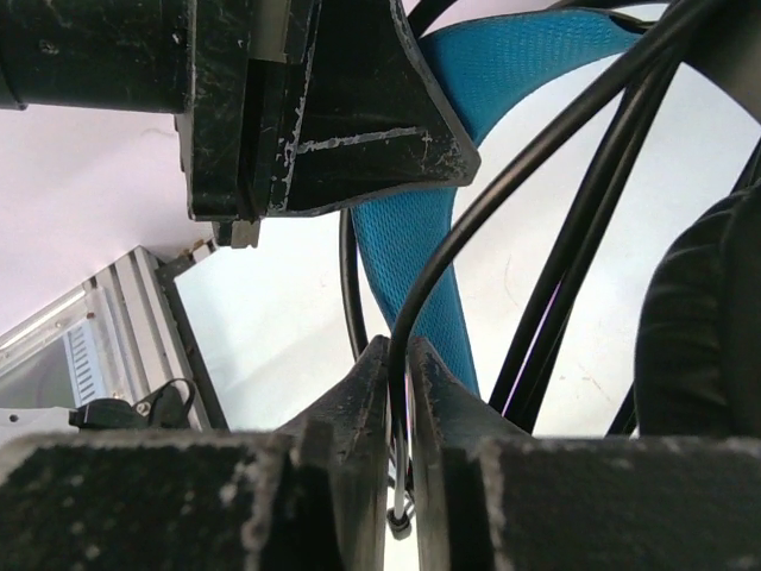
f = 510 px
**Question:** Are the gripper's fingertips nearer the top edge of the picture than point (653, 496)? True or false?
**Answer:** True

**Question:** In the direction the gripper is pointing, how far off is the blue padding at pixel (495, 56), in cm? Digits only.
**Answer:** 6.2

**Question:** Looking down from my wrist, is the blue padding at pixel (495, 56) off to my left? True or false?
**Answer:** False

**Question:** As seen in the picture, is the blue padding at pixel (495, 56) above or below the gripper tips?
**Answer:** Above

